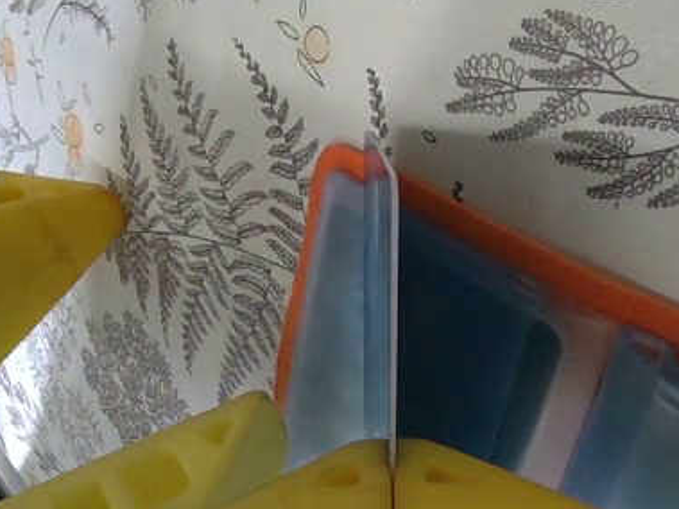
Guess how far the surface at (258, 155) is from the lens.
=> 0.161 m
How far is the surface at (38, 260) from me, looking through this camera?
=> 0.207 m
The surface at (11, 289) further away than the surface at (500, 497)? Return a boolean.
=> True
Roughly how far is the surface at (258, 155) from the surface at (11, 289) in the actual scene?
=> 0.094 m
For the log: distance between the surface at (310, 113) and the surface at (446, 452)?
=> 0.082 m
